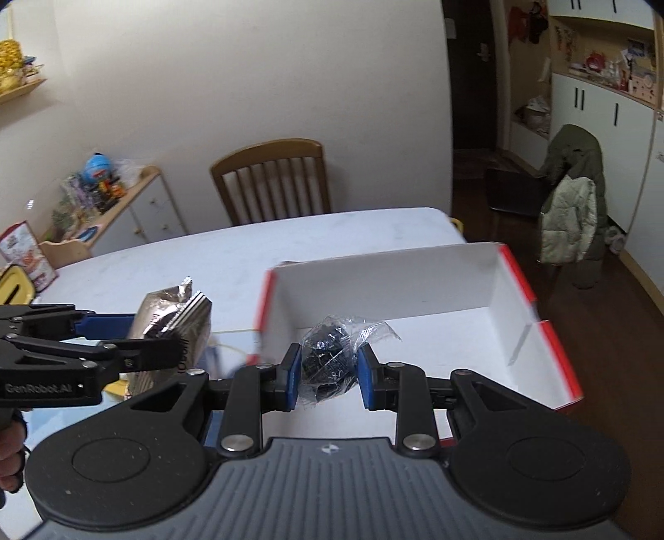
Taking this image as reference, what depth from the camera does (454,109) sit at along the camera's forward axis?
237.2 cm

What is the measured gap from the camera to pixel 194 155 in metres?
1.176

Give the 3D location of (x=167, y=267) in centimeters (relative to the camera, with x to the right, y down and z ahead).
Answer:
(-34.6, -2.3, 60.6)

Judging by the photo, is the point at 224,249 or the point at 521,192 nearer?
the point at 224,249

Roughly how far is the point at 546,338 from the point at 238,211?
123.8 cm

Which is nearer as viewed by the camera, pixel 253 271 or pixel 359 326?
pixel 359 326

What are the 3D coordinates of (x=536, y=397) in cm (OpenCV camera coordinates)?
(20.9, 12.0, 24.4)

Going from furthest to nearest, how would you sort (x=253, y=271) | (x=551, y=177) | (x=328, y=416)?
(x=551, y=177) → (x=253, y=271) → (x=328, y=416)

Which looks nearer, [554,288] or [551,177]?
[551,177]

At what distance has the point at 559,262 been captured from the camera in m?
1.059

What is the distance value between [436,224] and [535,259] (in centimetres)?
133.7

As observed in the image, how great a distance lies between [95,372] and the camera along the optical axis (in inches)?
4.09

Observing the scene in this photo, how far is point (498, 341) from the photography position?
1.138 ft

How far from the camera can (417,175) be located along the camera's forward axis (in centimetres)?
127.4

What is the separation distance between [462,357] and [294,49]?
1.140m

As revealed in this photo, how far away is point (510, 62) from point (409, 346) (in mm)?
2943

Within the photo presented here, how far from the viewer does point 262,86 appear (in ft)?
3.312

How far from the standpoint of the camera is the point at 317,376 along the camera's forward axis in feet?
0.428

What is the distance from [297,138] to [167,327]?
1.041 m

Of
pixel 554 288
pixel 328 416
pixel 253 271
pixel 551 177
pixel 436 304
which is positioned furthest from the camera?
pixel 554 288

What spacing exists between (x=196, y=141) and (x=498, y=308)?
1.258m

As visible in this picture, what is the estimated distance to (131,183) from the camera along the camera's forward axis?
1093 mm

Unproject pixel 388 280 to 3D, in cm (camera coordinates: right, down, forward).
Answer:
(7.1, 0.3, 36.5)
